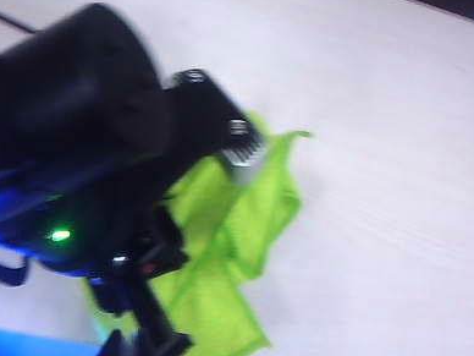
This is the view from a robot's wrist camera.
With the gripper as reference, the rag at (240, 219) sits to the right.
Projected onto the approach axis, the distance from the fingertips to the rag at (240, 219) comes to 8.4 inches.
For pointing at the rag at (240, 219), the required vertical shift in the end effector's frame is down.
